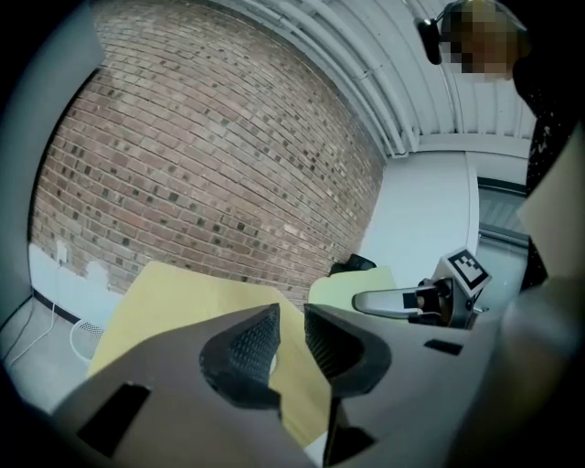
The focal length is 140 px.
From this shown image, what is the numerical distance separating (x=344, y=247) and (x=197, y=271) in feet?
4.162

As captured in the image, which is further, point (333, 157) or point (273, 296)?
point (333, 157)

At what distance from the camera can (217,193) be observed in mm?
664

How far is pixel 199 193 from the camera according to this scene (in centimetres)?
61.6

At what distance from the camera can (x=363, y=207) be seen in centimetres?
143.9

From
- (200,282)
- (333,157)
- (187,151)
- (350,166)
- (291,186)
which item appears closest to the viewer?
(200,282)

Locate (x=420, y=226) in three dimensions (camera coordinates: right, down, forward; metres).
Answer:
(1.357, -0.092, 1.157)

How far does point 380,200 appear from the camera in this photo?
5.172 ft

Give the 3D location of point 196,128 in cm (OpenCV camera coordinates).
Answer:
(-50.7, -55.8, 52.5)

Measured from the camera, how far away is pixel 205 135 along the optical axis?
0.561 metres

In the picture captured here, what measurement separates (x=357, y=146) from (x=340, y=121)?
1.082 ft

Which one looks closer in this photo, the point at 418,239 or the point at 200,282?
the point at 200,282

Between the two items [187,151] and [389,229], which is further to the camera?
[389,229]

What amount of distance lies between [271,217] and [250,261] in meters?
0.313

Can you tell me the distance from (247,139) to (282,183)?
0.345 m

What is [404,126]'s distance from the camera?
38.48 inches

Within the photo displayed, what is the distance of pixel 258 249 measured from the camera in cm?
86.2

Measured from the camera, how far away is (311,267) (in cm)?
115.6

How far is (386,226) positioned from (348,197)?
635mm

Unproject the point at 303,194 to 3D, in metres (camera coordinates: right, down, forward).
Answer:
(0.071, -0.293, 0.966)

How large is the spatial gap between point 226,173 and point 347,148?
1118 mm

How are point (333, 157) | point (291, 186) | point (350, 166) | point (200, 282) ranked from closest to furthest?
point (200, 282), point (291, 186), point (333, 157), point (350, 166)

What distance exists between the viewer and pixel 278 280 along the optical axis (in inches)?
39.08
